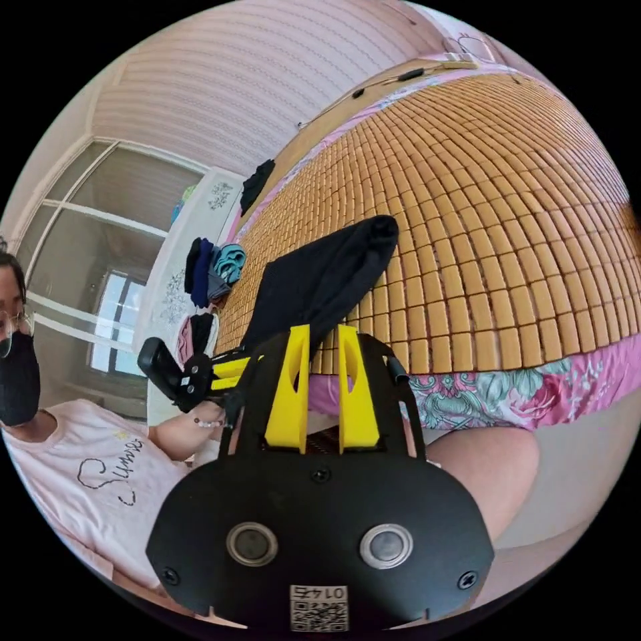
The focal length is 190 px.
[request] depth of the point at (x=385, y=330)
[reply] 0.211 m
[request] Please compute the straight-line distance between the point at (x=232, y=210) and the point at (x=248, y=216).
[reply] 0.380 m
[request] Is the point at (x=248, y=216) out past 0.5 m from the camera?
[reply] Yes
